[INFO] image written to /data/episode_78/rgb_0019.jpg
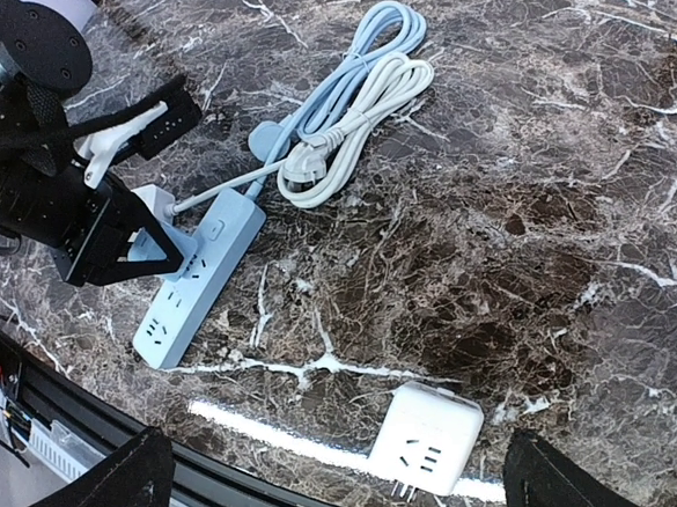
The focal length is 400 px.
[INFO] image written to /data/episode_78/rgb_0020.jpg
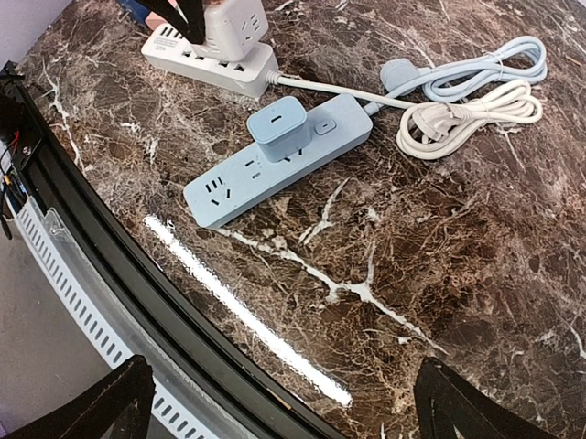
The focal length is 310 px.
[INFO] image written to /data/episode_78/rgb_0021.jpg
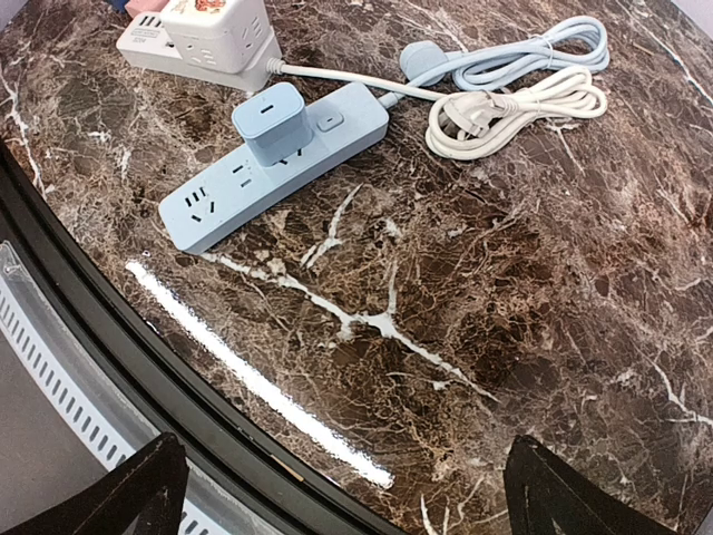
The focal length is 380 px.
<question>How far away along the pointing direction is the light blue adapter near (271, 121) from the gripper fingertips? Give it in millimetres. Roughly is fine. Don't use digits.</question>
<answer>One hundred sixty-one millimetres.</answer>
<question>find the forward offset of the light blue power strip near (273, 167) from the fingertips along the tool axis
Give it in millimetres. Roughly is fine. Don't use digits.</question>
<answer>One hundred eighty-nine millimetres.</answer>
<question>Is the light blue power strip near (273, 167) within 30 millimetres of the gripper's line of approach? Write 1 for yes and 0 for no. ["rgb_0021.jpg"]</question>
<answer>0</answer>
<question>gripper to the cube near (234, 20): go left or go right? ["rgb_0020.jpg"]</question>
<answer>Left.</answer>
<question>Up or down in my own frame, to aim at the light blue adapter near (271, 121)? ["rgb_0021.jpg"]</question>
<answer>Up.</answer>
